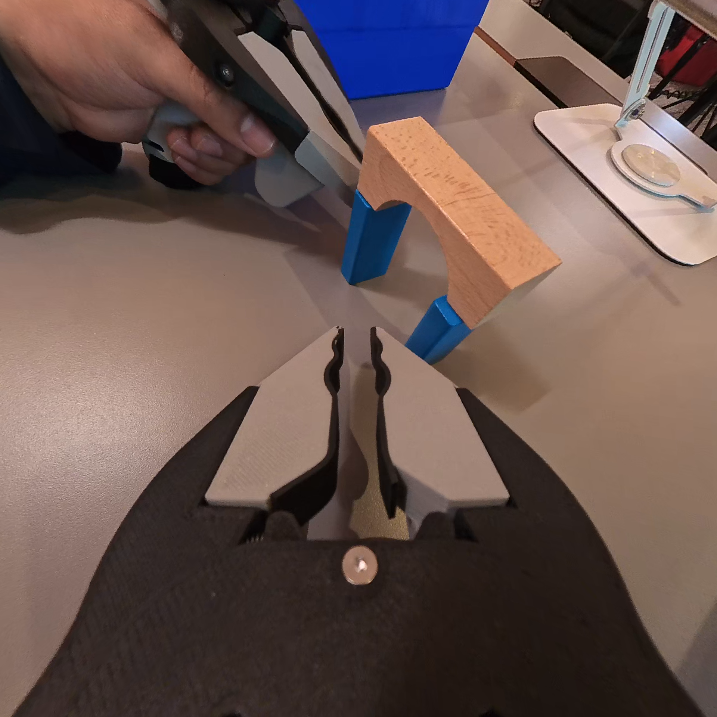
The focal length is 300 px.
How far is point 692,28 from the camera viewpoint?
1.825m

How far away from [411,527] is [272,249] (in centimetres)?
18.5

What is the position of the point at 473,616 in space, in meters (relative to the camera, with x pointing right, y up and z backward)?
(0.017, -0.038, -0.044)

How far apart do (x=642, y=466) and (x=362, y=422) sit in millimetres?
173

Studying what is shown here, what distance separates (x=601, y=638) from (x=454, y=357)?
0.157 m

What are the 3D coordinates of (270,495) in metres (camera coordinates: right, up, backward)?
(-0.019, -0.029, -0.064)

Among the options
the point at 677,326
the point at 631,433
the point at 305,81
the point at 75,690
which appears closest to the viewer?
the point at 75,690

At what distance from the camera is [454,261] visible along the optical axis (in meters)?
0.117

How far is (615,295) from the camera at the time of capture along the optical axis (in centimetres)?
24.0

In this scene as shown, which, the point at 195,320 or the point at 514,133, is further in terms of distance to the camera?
the point at 514,133

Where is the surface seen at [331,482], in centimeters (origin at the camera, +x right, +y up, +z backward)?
(-0.7, -3.2, -7.6)

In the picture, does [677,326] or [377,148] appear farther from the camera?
[677,326]

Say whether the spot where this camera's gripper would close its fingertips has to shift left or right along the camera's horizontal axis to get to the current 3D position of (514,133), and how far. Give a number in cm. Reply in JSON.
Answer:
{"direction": "right", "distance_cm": 16.5}

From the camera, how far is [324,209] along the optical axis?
0.743ft

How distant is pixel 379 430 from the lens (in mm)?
82

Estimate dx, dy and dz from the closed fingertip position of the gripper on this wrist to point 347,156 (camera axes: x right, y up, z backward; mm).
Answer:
(-6, 90, -3)

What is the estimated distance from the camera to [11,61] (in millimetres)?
142

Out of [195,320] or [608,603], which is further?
[195,320]

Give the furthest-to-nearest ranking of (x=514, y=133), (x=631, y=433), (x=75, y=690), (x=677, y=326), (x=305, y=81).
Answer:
(x=514, y=133)
(x=677, y=326)
(x=631, y=433)
(x=305, y=81)
(x=75, y=690)

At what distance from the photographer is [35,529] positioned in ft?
0.406

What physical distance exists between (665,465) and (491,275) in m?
0.188

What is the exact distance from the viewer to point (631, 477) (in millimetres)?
178

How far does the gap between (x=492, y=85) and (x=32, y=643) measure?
56.2cm

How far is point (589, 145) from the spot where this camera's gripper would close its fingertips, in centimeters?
37.3

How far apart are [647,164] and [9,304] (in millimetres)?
534

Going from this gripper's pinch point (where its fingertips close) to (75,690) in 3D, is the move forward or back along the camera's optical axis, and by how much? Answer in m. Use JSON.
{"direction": "back", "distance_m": 0.113}

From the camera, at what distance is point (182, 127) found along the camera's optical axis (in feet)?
0.555
